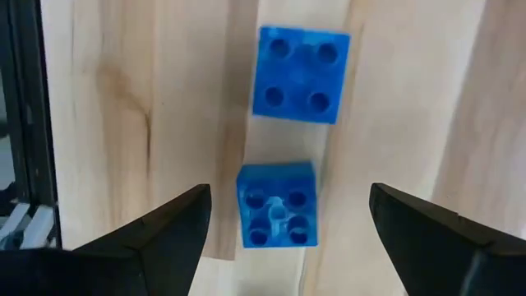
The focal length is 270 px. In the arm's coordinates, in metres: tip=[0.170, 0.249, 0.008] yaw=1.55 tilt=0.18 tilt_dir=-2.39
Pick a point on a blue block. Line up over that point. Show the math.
Blue block: at (302, 54)
Where the gripper would land: (294, 194)
Offset right in the image ≈ 0.002 m
Offset up in the image ≈ 0.053 m
Image right, in the arm's axes = (cos(yaw), sin(yaw)) = (cos(1.55), sin(1.55)) = (0.021, 1.000)
Image up, in the arm's axes = (-sin(yaw), cos(yaw)) = (-1.000, 0.021)
Move = offset right × image right + offset up × image up = 0.002 × (0.021, 1.000) + 0.053 × (-1.000, 0.021) = (-0.053, 0.003) m
Goal = tip + move = (0.170, 0.249) + (-0.053, 0.003) = (0.117, 0.252) m
Distance to move = √((-0.053)² + 0.003²) = 0.053 m
Lined up already (within 0.02 m)? 0.053 ≥ 0.02, so no
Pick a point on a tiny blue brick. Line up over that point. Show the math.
Tiny blue brick: at (276, 186)
Where the gripper would land: (294, 194)
Offset right in the image ≈ -0.007 m
Offset up in the image ≈ 0.005 m
Image right, in the arm's axes = (cos(yaw), sin(yaw)) = (cos(1.55), sin(1.55)) = (0.021, 1.000)
Image up, in the arm's axes = (-sin(yaw), cos(yaw)) = (-1.000, 0.021)
Move = offset right × image right + offset up × image up = -0.007 × (0.021, 1.000) + 0.005 × (-1.000, 0.021) = (-0.005, -0.007) m
Goal = tip + move = (0.170, 0.249) + (-0.005, -0.007) = (0.165, 0.242) m
Distance to move = √((-0.005)² + (-0.007)²) = 0.009 m
Lined up already (within 0.02 m)? 0.009 < 0.02, so yes
